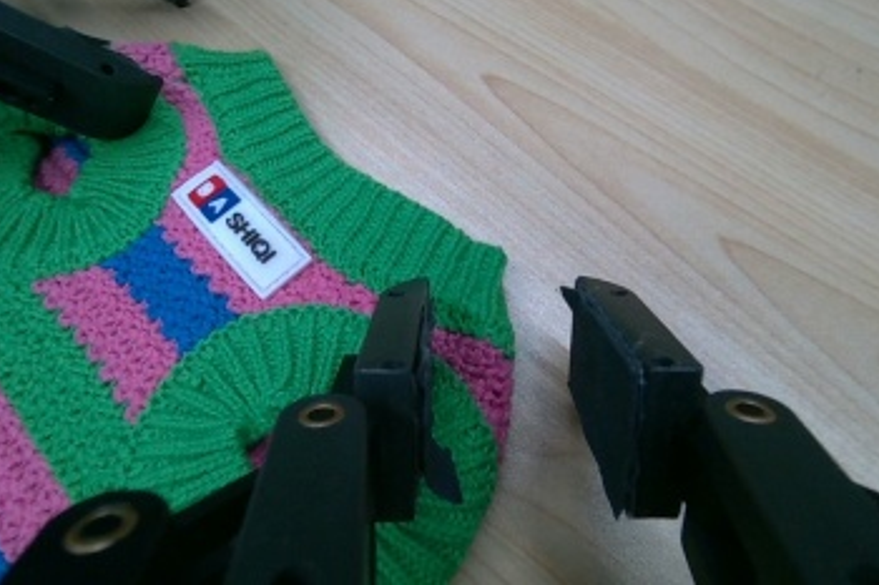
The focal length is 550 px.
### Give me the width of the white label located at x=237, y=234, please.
~1.5 cm

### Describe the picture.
Black gripper jaws are open near the edge of a green, pink and blue knitted garment with a white SHIQI label, lying on a light wood-grain surface.

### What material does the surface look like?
Wood

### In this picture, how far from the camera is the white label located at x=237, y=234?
~12.4 cm

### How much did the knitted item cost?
Can't tell from the photo.

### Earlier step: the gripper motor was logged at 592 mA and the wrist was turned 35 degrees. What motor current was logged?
The logged motor current was 592 mA.

